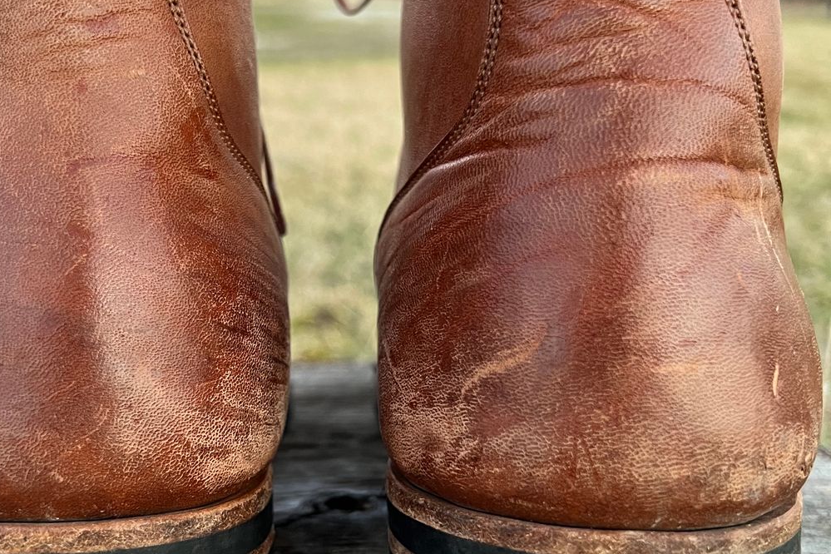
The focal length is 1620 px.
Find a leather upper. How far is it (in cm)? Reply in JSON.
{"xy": [76, 173], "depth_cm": 28.7}
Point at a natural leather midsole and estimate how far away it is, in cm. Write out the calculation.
Position in the image: (598, 536)
Opposite edges: (391, 501), (782, 545)
Size in pixels = √((782 - 391)² + (545 - 501)²) = 393 px
Real size ≈ 6.7 cm
Depth = focal length × real size / size in pixels = 1620 × 6.7 / 393 = 27.6 cm
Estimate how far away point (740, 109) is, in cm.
28.7
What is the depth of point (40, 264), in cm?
28.4
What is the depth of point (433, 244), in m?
0.300
